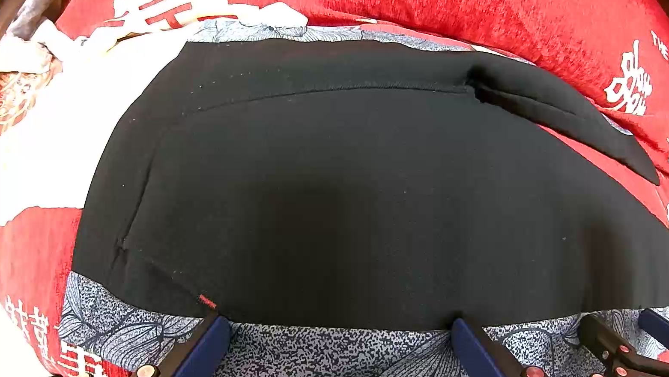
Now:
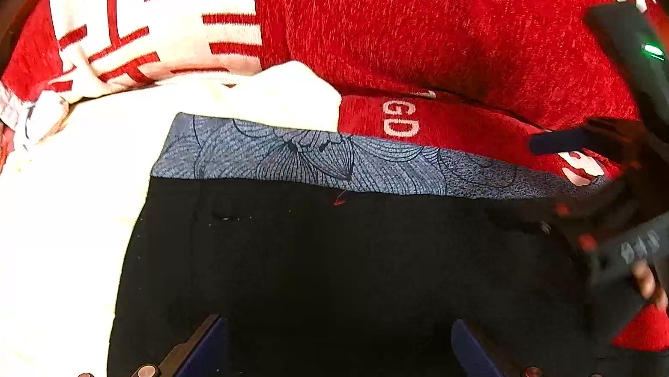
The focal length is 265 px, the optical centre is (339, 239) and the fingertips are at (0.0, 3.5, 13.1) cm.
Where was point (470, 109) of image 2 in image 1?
[405, 29]
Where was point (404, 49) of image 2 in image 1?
out of view
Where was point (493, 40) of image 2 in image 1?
out of view
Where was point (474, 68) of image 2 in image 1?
out of view
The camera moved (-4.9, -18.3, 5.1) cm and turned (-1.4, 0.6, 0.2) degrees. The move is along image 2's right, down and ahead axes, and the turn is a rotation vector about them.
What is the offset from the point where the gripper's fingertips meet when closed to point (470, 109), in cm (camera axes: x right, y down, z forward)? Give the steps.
Match in image 1: (405, 29)
Lens distortion: too large to triangulate
Depth: about 23.5 cm
Right of the camera: about 14.1 cm
Down from the camera: about -14.0 cm
Offset = (right, down, depth) - fingertips = (14.1, -14.0, 23.5) - (0.0, 3.5, 13.1) = (14.1, -17.5, 10.4) cm
Between the fingers? no
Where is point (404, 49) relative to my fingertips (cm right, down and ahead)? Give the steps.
Match in image 1: out of view, so can't triangulate
Depth: about 19.0 cm
Right of the camera: about 5.9 cm
Down from the camera: about -17.1 cm
Offset = (right, down, depth) - fingertips = (5.9, -17.1, 19.0) - (0.0, 3.5, 13.1) = (5.9, -20.6, 5.9) cm
Between the fingers? no
